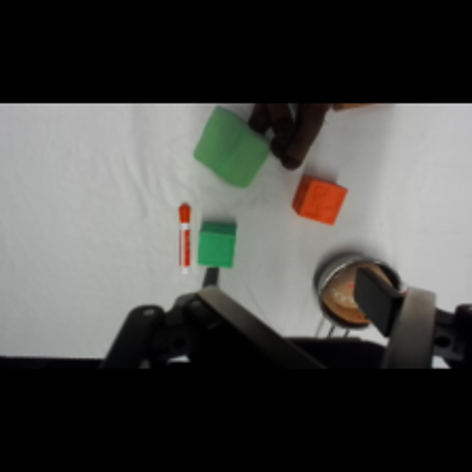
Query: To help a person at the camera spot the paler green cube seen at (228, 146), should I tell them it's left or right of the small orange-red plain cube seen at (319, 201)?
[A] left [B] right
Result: [A]
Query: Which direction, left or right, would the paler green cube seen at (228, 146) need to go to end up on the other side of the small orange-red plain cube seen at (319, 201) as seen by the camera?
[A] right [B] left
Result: [A]
